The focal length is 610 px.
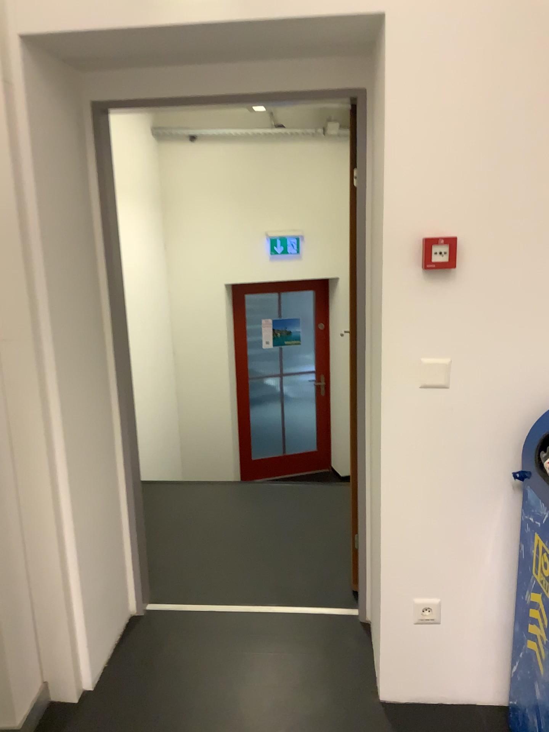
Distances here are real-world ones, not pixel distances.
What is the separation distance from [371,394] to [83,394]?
1.02 metres

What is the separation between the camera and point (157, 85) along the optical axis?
2076 mm

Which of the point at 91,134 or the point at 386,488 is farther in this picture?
the point at 91,134

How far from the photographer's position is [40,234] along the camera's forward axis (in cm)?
179

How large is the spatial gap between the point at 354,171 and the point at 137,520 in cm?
166

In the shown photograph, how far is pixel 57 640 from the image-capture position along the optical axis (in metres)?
2.04

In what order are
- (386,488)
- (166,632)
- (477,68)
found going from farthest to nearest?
(166,632), (386,488), (477,68)

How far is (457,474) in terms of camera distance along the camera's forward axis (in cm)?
185

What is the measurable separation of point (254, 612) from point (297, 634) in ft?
0.75

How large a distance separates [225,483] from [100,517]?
1.91m

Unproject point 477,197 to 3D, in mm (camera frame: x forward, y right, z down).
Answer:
(1674, 562, -442)

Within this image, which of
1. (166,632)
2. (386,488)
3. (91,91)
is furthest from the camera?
(166,632)

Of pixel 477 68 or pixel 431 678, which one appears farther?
pixel 431 678

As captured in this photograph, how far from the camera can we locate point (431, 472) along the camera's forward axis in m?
1.86

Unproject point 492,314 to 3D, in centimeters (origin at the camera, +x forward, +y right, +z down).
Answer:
(174, 63, -12)

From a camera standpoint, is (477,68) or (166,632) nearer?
(477,68)

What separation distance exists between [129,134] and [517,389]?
4186 millimetres

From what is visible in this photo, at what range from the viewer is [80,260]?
80.7 inches

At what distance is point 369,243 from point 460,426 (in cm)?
71

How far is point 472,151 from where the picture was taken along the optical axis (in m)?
1.65

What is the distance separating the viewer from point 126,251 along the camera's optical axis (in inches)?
192

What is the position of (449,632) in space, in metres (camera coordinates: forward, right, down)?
(1.97, 0.57, 0.89)

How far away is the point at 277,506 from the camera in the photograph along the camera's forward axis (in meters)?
3.53
